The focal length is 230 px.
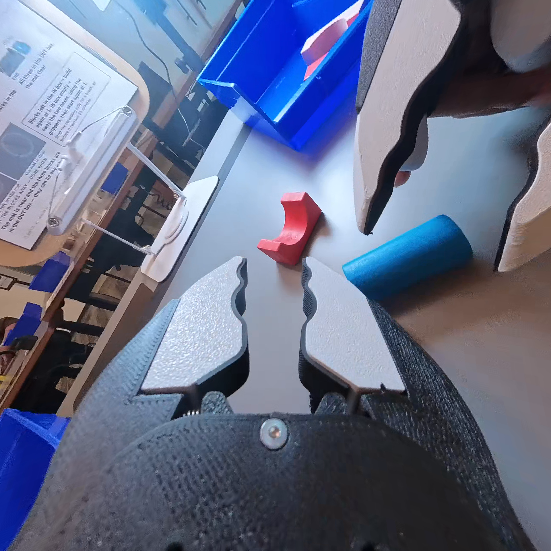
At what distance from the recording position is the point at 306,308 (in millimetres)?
107

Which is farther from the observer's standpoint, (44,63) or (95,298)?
(95,298)

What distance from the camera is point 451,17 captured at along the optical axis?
8.2 centimetres

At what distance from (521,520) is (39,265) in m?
3.087

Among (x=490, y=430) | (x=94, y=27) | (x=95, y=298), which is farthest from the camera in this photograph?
(x=95, y=298)

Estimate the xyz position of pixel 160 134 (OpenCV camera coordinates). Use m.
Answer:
(-0.659, -0.808, 1.322)

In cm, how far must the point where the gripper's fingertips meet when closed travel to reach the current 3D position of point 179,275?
27.7

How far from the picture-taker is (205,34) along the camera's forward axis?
4.054 metres

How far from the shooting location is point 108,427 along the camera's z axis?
0.054 metres

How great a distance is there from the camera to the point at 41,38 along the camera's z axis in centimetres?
30.4

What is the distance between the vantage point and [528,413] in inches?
3.83

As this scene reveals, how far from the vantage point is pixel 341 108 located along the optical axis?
27.7cm

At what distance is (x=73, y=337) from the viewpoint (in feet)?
11.222

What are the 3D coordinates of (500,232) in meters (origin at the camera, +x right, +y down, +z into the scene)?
(0.125, -0.024, 0.129)

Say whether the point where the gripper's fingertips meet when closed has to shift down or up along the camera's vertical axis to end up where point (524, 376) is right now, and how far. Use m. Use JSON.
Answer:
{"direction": "down", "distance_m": 0.054}

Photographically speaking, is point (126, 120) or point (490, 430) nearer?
point (490, 430)

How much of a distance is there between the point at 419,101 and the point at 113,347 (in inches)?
20.77

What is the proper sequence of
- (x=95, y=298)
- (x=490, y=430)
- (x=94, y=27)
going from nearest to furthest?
(x=490, y=430) < (x=94, y=27) < (x=95, y=298)

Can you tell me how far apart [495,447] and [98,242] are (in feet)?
6.049

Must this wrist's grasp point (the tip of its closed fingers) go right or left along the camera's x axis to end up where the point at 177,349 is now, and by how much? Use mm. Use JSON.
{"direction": "left", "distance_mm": 31}

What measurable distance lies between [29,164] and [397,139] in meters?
0.432

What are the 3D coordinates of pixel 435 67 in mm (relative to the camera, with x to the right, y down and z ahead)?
(60, -78, 86)

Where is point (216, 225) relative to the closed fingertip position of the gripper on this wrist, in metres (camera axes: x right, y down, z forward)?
(-0.093, -0.069, 0.218)

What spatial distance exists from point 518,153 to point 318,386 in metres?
0.184

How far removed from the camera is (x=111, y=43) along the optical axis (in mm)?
2946

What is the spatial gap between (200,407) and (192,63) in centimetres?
77.2

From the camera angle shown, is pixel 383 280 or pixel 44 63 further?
pixel 44 63
